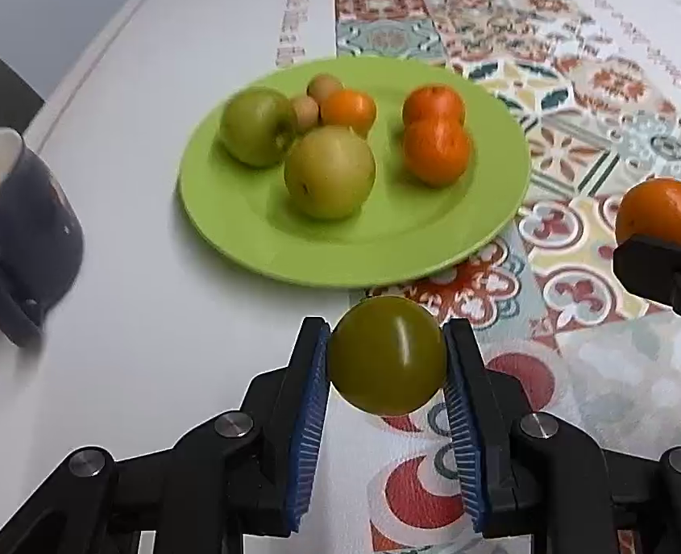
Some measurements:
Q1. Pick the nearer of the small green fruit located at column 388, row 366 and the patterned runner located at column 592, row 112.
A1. the small green fruit

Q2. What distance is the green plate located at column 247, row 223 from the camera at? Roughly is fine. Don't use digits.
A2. eleven inches

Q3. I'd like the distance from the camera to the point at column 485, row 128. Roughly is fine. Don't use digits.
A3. twelve inches

